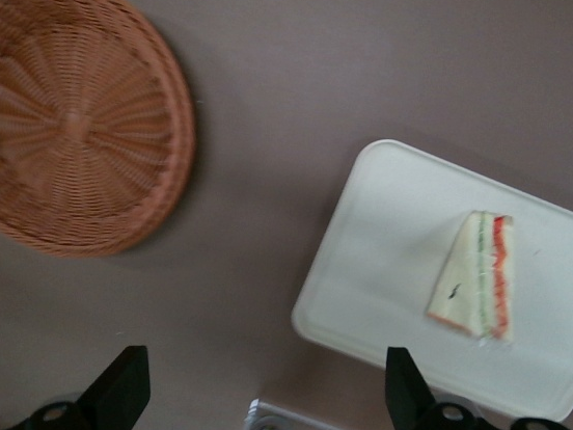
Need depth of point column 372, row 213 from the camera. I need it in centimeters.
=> 46.6
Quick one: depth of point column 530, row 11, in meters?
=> 0.400
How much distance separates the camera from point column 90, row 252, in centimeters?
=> 45.9
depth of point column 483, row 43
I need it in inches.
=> 16.2
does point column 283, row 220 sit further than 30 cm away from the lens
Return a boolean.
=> true
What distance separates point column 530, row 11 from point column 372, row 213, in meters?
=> 0.260
